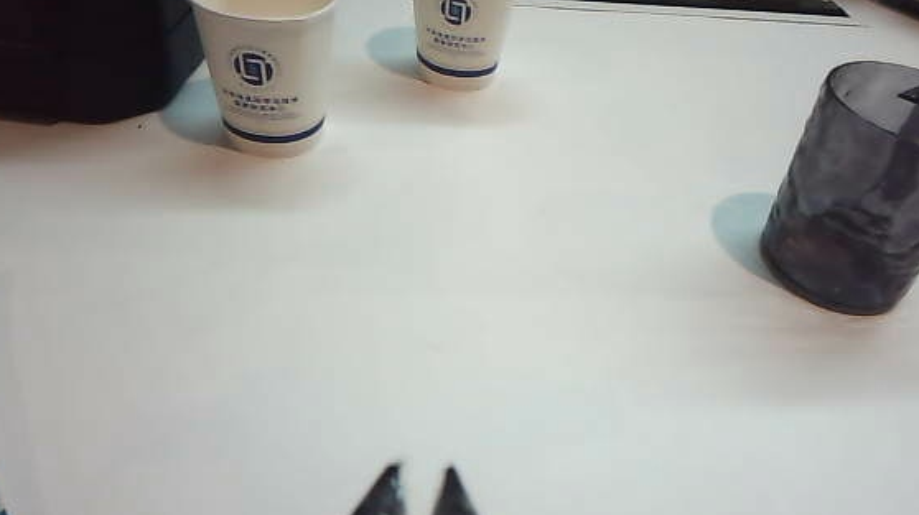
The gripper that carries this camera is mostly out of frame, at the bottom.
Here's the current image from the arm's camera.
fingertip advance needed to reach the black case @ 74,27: 30.5 cm
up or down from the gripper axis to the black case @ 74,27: down
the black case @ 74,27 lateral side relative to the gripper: left
